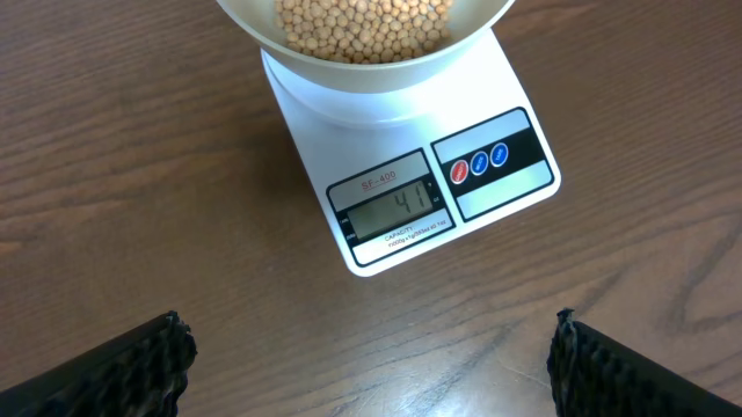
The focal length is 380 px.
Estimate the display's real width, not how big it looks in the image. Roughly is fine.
2 centimeters
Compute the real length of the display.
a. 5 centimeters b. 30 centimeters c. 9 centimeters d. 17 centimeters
a
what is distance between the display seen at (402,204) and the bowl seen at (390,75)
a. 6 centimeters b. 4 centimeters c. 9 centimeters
c
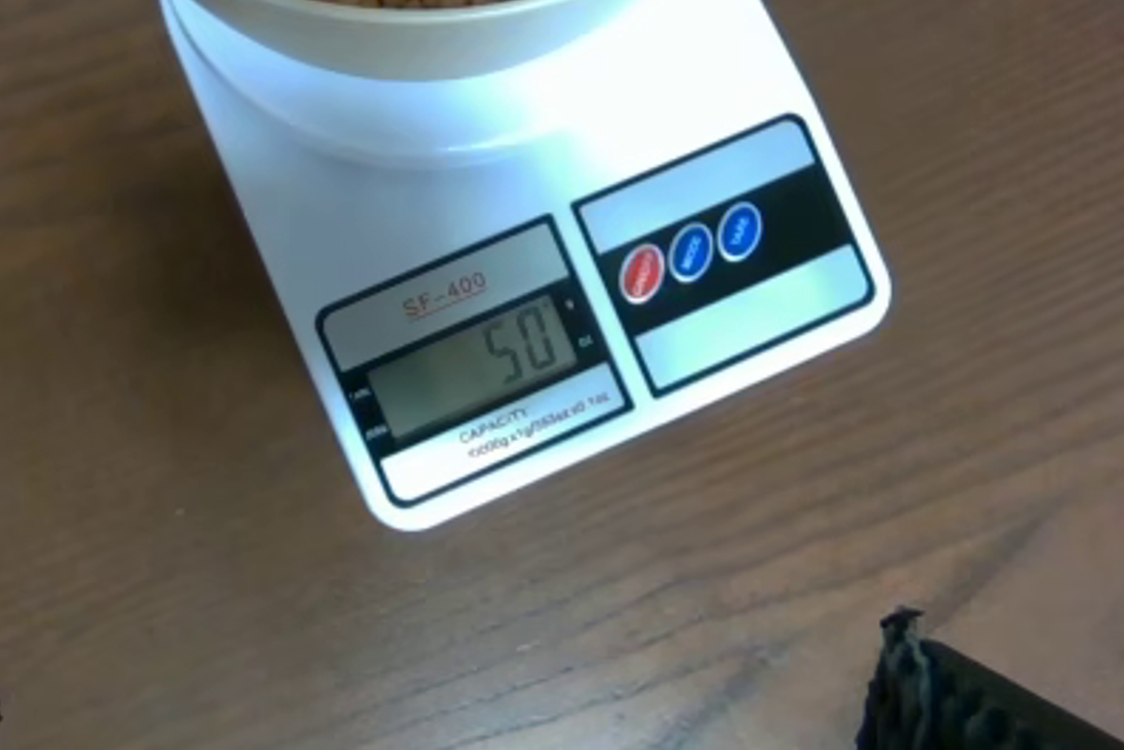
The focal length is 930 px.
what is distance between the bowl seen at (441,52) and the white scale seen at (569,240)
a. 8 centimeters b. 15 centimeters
a
